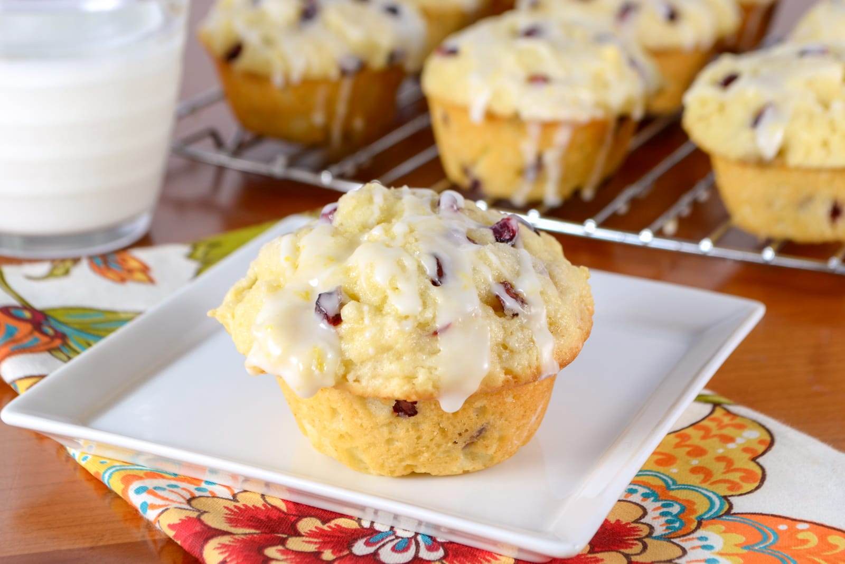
Prompt: With the gripper opened to 6.7 inches, will the muffin located at (413, 328) fit between the fingers? Reply YES or NO.
Response: YES.

Prompt: What's the camera's distance to the muffin located at (413, 328) in inches?
Response: I'd estimate 13.8 inches.

